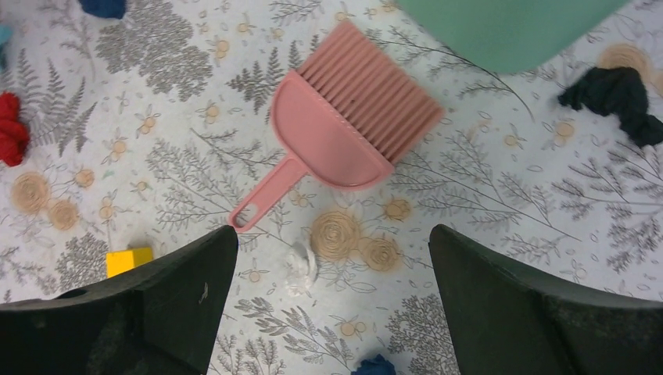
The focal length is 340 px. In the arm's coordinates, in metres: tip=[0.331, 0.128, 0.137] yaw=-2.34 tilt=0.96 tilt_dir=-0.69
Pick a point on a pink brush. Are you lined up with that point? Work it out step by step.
Pink brush: pixel (353, 112)
Going straight down, the gripper lands at: (353, 225)
Error right in the picture: about 0.002 m
Error up in the picture: about 0.095 m
Picture right, in the arm's axes = (cos(yaw), sin(yaw)) = (cos(-2.34), sin(-2.34)) = (-0.696, -0.718)
Picture up, in the arm's axes = (-sin(yaw), cos(yaw)) = (0.718, -0.696)
Move = error right * picture right + error up * picture up = 0.002 * (-0.696, -0.718) + 0.095 * (0.718, -0.696) = (0.067, -0.068) m
Target = tip + move = (0.331, 0.128) + (0.067, -0.068) = (0.398, 0.060) m
Distance to move = sqrt(0.067^2 + (-0.068)^2) = 0.095 m
Lined up (within 0.02 m)? 0.095 >= 0.02, so no
